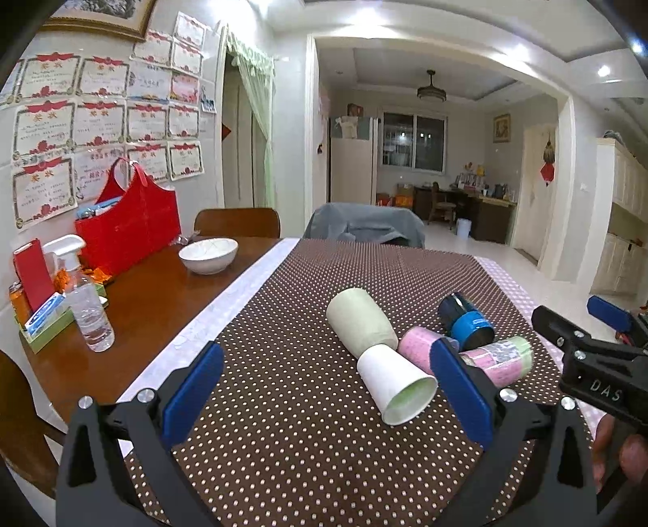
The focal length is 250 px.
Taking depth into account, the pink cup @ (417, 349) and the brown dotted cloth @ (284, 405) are 183 mm apart.
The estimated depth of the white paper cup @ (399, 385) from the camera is 225 mm.
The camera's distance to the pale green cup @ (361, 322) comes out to 332 mm.
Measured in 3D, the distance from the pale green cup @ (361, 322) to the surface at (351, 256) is 403 mm.
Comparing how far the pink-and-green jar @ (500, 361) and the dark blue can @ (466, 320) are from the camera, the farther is the dark blue can.
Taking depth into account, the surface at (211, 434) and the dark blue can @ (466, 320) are 378 mm apart.
